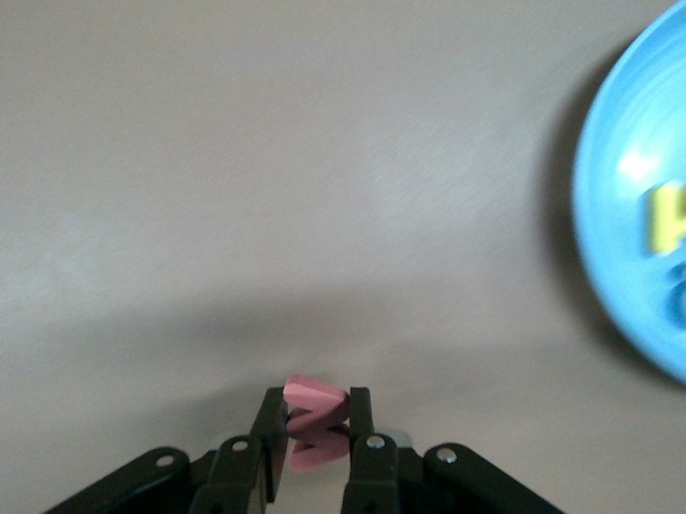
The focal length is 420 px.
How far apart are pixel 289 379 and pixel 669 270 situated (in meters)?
0.190

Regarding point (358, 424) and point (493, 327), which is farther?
point (493, 327)

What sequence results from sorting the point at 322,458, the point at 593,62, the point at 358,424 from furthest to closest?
1. the point at 593,62
2. the point at 322,458
3. the point at 358,424

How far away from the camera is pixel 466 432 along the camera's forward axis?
21.3 cm

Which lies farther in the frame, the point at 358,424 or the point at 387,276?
the point at 387,276

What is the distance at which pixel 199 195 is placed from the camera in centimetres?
21.6

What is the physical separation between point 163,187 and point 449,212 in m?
0.149

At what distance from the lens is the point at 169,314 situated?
21.8 cm

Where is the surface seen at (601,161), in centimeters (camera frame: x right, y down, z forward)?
(12.0, -4.6, 19.3)

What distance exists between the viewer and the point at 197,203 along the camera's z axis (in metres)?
0.216

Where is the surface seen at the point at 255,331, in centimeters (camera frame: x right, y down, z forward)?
(-4.7, 3.8, 21.7)

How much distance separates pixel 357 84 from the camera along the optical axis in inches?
8.32

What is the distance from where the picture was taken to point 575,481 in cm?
21.1

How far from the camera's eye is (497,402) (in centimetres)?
21.2

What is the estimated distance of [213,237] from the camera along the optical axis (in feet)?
0.710

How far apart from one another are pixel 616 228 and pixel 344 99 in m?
0.149

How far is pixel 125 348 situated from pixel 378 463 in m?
0.168

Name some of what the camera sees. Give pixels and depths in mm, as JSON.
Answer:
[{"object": "flat pink letter", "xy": [313, 423], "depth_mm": 151}]
